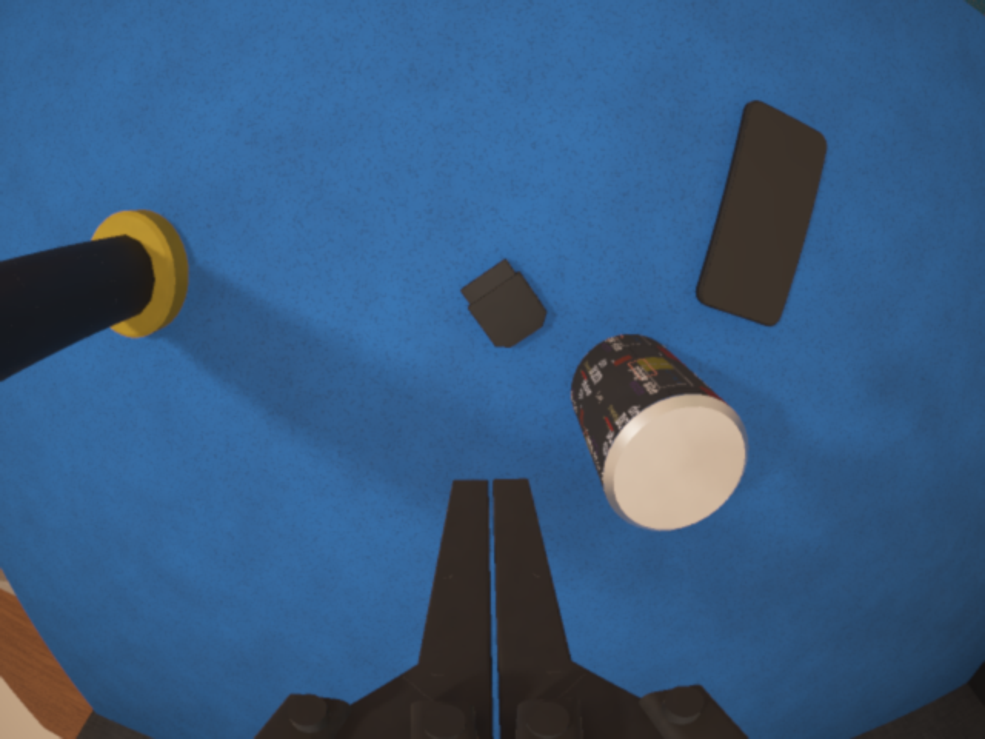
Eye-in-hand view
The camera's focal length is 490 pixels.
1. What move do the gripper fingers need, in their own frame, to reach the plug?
1 cm to the right, then 0 cm up, then 20 cm forward
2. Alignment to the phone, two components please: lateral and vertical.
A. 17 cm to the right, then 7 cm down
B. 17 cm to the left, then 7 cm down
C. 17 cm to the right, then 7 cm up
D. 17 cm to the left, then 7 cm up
C.
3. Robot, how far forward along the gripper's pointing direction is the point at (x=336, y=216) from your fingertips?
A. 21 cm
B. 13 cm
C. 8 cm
A.
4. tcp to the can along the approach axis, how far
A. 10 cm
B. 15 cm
A.
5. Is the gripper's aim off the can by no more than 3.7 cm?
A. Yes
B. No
B.
